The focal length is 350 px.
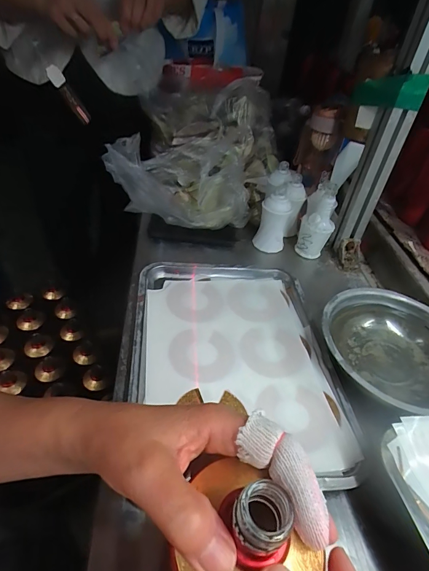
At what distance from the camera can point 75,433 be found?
0.208 m

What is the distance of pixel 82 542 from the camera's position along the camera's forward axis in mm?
324

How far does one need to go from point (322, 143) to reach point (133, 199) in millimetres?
391

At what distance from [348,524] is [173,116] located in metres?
0.789

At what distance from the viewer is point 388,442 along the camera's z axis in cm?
32.7

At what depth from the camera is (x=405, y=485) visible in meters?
0.307

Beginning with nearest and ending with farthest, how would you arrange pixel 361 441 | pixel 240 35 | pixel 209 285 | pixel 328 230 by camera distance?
1. pixel 361 441
2. pixel 209 285
3. pixel 328 230
4. pixel 240 35

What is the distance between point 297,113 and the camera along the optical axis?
1148 millimetres

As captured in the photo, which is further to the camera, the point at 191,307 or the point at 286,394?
the point at 191,307

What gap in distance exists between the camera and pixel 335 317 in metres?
0.512

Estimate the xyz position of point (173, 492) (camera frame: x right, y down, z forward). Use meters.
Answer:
(-0.019, 0.095, 0.159)

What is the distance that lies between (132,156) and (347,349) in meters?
0.542

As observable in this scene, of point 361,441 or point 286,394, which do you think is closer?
point 361,441

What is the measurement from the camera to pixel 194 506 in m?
0.157

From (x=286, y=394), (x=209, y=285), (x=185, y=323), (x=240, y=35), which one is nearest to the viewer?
(x=286, y=394)

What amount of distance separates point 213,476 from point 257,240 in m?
0.504

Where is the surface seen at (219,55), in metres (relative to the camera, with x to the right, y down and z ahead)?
(0.013, -0.627, 0.945)

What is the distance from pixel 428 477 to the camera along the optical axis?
1.027ft

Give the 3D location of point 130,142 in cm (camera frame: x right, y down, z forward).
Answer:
(-17.3, -29.5, 71.6)

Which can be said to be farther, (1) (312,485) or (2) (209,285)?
(2) (209,285)

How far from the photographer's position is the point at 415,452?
32.4 centimetres

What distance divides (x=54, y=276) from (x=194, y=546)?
1391 millimetres

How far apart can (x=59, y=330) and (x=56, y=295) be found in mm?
154
